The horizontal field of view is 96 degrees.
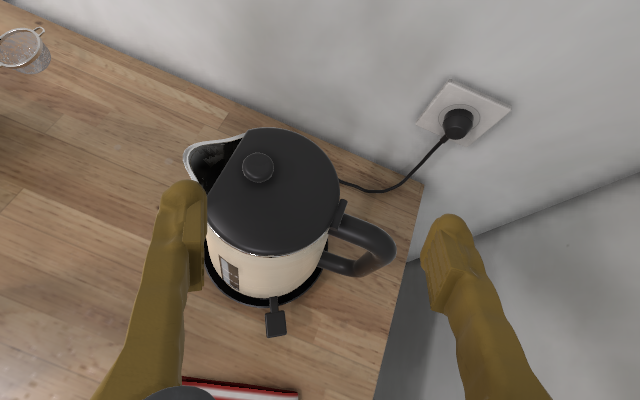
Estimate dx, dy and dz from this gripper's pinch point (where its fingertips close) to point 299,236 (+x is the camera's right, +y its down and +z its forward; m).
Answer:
(-0.017, 0.018, 0.092)

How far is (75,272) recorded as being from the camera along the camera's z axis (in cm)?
38.0

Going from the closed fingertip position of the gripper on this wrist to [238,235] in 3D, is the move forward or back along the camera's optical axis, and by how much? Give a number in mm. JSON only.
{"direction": "forward", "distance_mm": 84}

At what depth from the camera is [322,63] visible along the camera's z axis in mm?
392

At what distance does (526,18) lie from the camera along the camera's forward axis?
0.879ft

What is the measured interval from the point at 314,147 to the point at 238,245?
10.9 cm

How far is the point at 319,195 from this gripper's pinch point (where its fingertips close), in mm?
108

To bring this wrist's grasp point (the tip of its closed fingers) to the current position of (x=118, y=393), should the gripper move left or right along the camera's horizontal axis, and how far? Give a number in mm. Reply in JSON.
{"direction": "left", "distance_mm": 37}

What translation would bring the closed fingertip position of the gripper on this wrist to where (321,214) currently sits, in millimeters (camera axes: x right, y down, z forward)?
(1, 1, 102)

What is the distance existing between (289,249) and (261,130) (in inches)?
4.35

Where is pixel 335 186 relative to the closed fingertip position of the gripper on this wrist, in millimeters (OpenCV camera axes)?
(13, -23, 117)

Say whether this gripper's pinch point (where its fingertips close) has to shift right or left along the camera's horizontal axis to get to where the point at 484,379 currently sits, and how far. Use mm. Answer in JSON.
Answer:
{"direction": "right", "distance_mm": 41}

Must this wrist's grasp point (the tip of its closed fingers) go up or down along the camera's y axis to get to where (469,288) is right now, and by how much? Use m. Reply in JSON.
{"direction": "down", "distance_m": 0.019}

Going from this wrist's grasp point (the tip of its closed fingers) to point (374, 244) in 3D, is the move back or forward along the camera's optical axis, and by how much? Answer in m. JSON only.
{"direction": "forward", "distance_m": 0.119}

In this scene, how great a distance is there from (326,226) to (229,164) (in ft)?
0.315

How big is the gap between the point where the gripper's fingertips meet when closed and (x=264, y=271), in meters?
0.148

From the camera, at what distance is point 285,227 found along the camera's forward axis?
0.227 metres

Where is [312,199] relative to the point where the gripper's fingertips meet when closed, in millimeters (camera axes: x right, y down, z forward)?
(-7, -11, 104)

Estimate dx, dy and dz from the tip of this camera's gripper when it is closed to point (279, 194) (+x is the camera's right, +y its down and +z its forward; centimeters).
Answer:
(-3.3, -1.5, 9.9)

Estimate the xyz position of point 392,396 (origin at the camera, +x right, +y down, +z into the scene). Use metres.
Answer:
(0.173, 0.470, 0.690)
